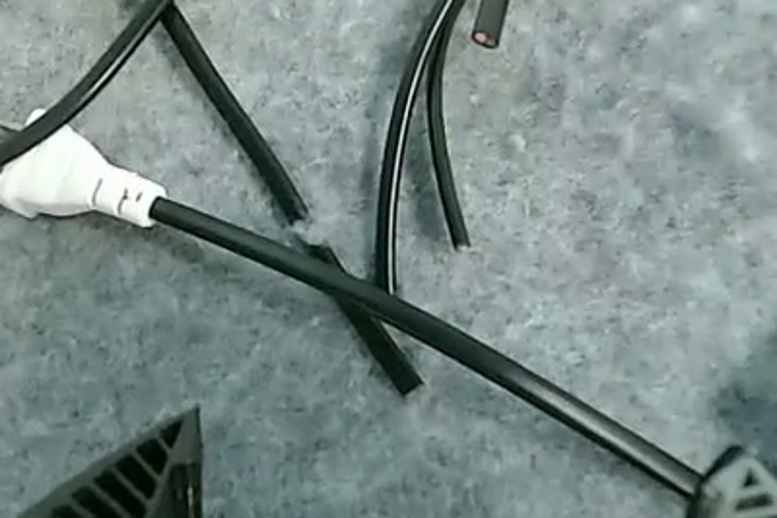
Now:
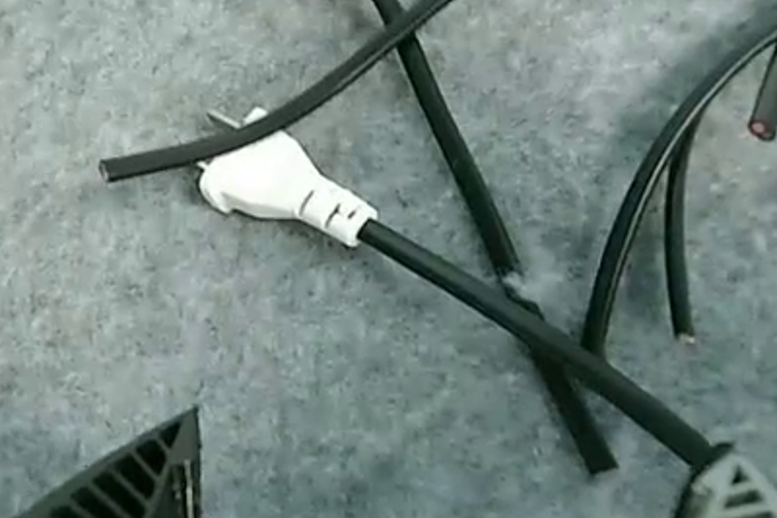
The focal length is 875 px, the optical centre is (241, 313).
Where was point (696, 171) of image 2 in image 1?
[454, 86]
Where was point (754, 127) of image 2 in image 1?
[477, 37]
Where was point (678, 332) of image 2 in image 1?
[458, 245]
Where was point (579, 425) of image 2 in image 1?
[385, 353]
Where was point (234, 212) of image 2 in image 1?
[38, 215]
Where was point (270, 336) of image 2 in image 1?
[93, 328]
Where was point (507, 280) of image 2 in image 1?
[300, 229]
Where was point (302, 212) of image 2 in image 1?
[95, 203]
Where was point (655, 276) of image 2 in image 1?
[432, 195]
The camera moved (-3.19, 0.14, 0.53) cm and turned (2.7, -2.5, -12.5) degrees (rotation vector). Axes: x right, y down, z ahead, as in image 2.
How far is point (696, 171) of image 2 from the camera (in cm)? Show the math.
Match in image 1: (454, 86)
Lens distortion: small
With the camera's turn undone = (454, 86) rotated by (-2.7, 2.5, 12.5) degrees = (532, 182)
Shift in x = 532 - 696 = -164 px
Pixels from centre = 532 - 241 = 291 px
Depth = (focal length × move right - pixels from centre × move ahead) / shift = (875 × (-3.19) - 291 × 0.53) / (-164) = (-2791.25 - 154.23) / (-164) = -2945.48 / (-164) = 18.0 cm
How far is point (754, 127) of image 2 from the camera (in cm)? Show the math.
Match in image 1: (477, 37)
Lens distortion: small
With the camera's turn undone = (477, 37) rotated by (-2.7, 2.5, 12.5) degrees = (565, 139)
Shift in x = 565 - 754 = -189 px
Pixels from centre = 565 - 241 = 324 px
Depth = (focal length × move right - pixels from centre × move ahead) / shift = (875 × (-3.19) - 324 × 0.53) / (-189) = (-2791.25 - 171.72) / (-189) = -2962.97 / (-189) = 15.7 cm
